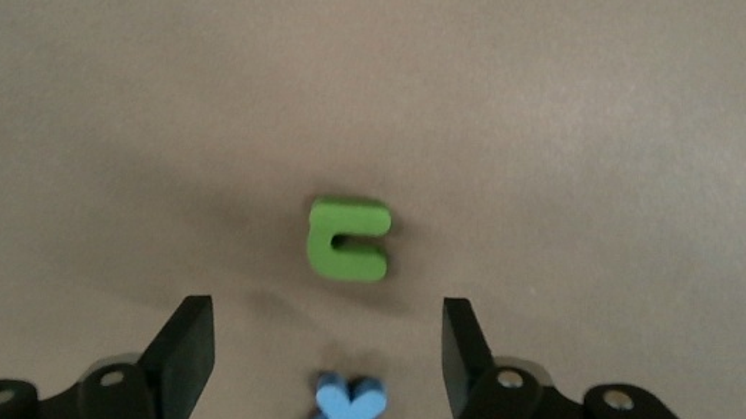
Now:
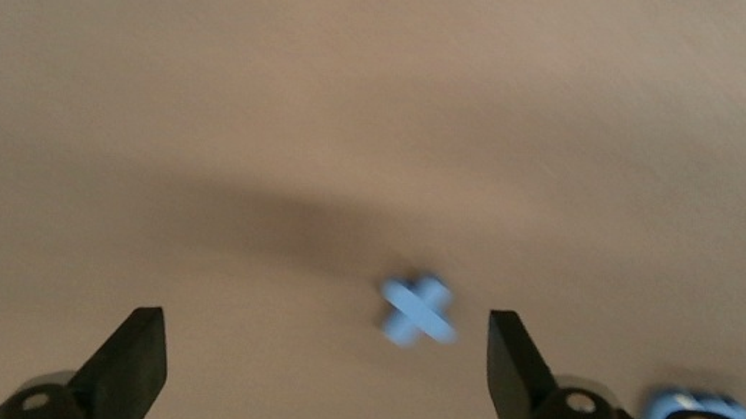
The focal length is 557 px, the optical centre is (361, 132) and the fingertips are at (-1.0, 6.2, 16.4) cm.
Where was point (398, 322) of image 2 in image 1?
out of view
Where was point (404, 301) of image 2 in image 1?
[335, 407]
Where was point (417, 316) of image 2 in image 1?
out of view
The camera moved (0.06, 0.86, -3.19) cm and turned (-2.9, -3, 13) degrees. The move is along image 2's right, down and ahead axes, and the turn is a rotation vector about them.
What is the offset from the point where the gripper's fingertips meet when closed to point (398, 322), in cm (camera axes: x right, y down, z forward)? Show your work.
In image 1: out of view, so can't triangulate
Estimated depth ≈ 20.8 cm
Right of the camera = (x - centre x) * depth / focal length = (398 - 361) * 20.8 / 557 = 1.4 cm
Down from the camera = (y - centre y) * depth / focal length = (322 - 132) * 20.8 / 557 = 7.1 cm
Offset = (right, down, depth) - fingertips = (1.4, 7.1, 20.8) - (-1.0, 6.2, 16.4) = (2.4, 0.9, 4.4) cm
Between the fingers? no
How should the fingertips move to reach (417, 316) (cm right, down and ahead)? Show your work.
In image 1: out of view, so can't triangulate
Estimated depth ≈ 20.7 cm
Right of the camera = (x - centre x) * depth / focal length = (417 - 361) * 20.7 / 557 = 2.1 cm
Down from the camera = (y - centre y) * depth / focal length = (316 - 132) * 20.7 / 557 = 6.8 cm
Offset = (right, down, depth) - fingertips = (2.1, 6.8, 20.7) - (-1.0, 6.2, 16.4) = (3.1, 0.6, 4.3) cm
Between the fingers? no
